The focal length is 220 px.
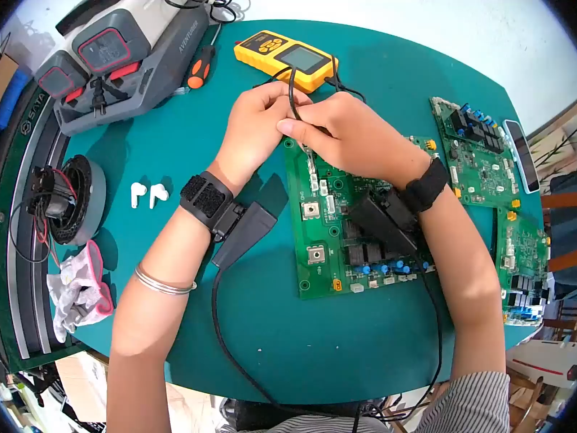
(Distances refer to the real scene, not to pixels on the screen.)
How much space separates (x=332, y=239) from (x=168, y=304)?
0.17 meters

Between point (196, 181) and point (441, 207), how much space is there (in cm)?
21.5

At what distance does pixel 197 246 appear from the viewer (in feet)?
0.61

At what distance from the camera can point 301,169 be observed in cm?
23.4

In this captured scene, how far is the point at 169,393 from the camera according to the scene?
498 millimetres

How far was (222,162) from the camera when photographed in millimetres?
178

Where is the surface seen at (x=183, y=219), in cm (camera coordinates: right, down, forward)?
(-8.8, 0.2, 17.2)

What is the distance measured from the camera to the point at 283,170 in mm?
236

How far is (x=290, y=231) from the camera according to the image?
0.23 meters

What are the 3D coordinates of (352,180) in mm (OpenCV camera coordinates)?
(70, -39, 233)

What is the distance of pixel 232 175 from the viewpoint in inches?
6.99

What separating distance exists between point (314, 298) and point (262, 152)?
15.1cm

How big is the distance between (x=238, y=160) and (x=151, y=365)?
0.696ft

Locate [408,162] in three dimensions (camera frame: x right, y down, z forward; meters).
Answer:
(0.101, -0.046, 0.163)

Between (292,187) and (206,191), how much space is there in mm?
96

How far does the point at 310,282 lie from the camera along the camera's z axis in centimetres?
21.6

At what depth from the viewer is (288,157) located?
0.23 metres
